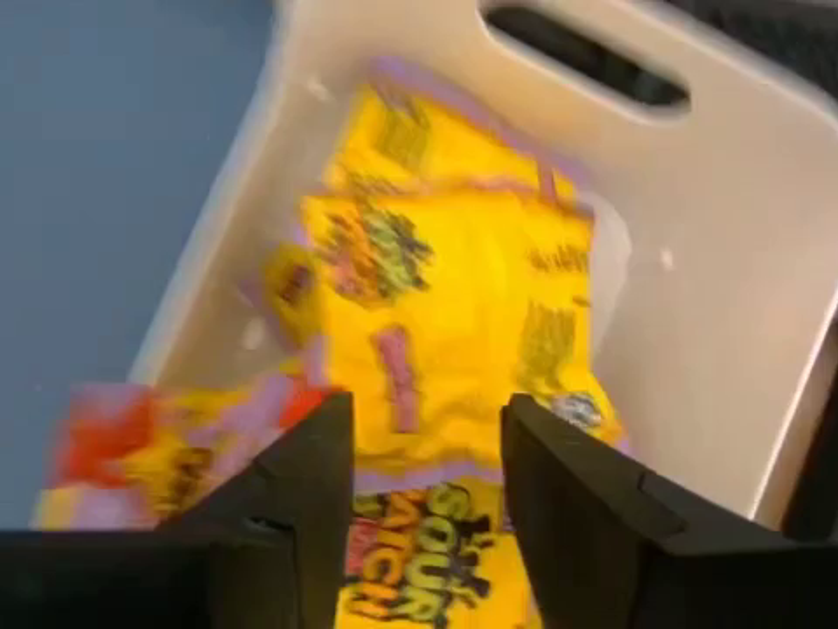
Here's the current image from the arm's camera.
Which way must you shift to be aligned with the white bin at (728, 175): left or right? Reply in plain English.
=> Relative to the end effector, the white bin at (728, 175) falls on the right.
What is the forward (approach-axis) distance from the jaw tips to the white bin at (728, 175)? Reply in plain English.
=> Moving straight along its axis, the tool tip reaches the level of the white bin at (728, 175) after 5.2 cm.
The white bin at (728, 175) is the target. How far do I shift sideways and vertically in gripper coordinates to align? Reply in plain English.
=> The in-plane displacement from the gripper axis to the white bin at (728, 175) amounts to 7.9 cm to the right and 3.9 cm up.
